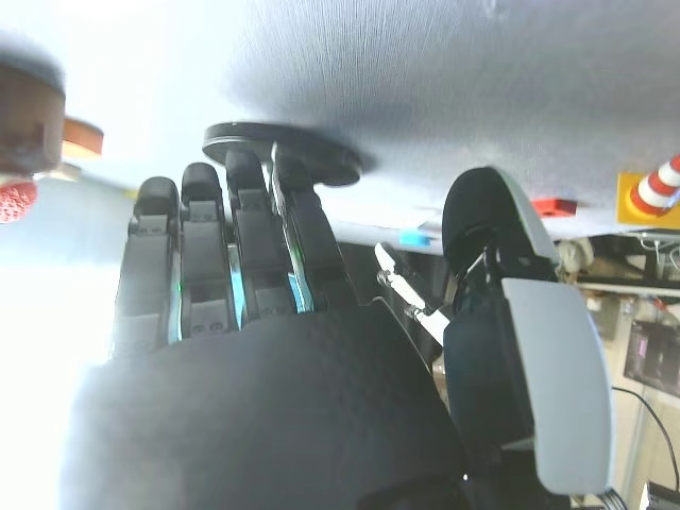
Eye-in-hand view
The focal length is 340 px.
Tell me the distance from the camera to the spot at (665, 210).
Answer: The spot at (665, 210) sits about 13.4cm away.
